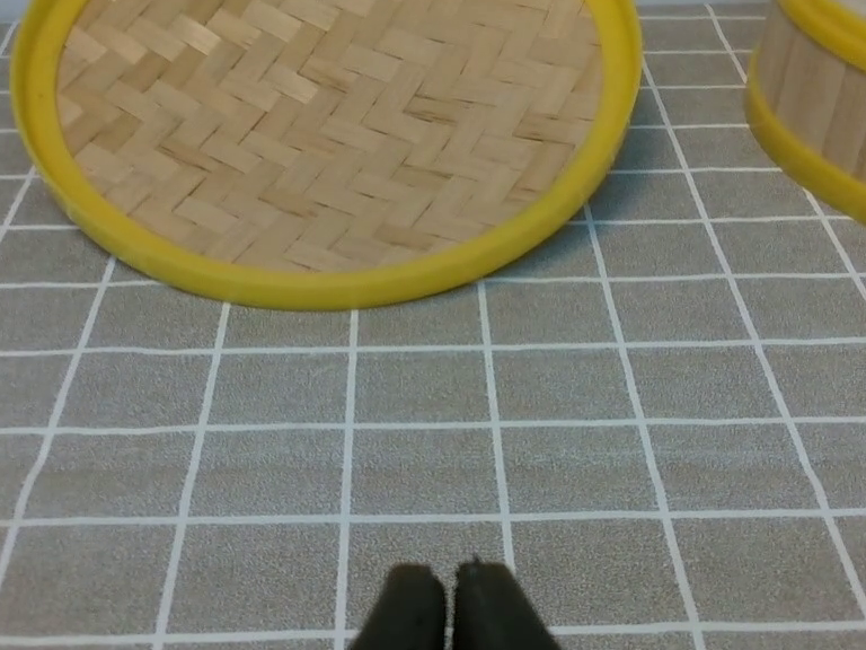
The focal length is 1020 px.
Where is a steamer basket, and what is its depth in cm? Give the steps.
Location: (320, 133)
Endpoints: (23, 137), (623, 137)
Size in pixels = 623 - 23 = 600 px
Real size ≈ 23.1 cm
Distance = focal length · real size / size in pixels = 1020 · 23.1 / 600 = 39.3 cm
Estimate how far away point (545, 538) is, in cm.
29.1
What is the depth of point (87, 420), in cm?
32.6
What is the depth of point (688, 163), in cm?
44.7
